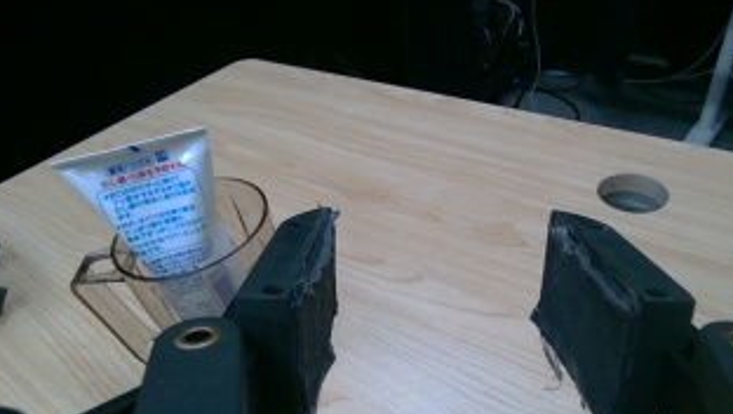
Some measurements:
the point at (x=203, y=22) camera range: 1162 millimetres.
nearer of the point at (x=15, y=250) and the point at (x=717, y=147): The point at (x=15, y=250).
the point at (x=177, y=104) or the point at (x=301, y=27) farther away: The point at (x=301, y=27).
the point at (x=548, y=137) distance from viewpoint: 449 millimetres.
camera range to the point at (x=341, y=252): 372 millimetres.
